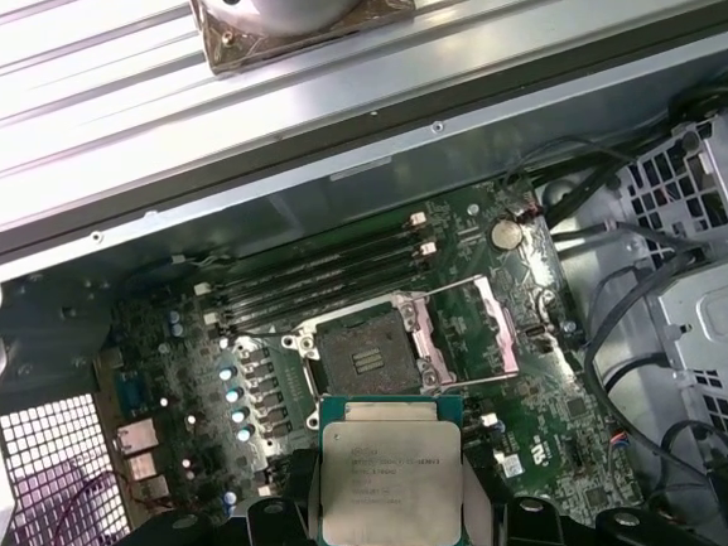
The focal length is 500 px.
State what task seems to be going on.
installing or removing a computer's CPU
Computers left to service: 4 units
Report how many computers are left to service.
4 units
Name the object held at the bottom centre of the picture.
a computer processor (CPU)
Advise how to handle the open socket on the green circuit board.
avoid touching its delicate contacts
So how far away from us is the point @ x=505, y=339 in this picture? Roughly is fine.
Approximately 282 mm.
